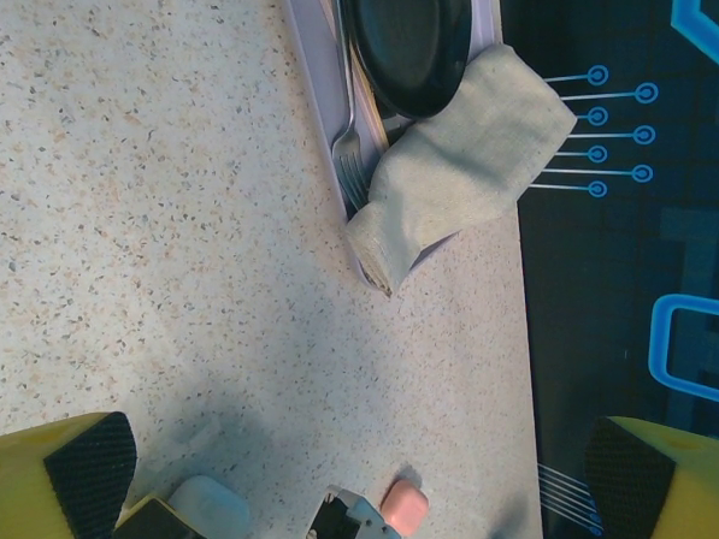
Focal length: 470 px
Depth comparison of the spot at [487, 252] and the spot at [125, 440]: the farther is the spot at [487, 252].
The spot at [63, 52] appears at a camera distance of 20 centimetres.
The picture puts the spot at [264, 231] at a depth of 29 centimetres.
Between the spot at [253, 400] and the spot at [63, 52], the distance is 22 centimetres.
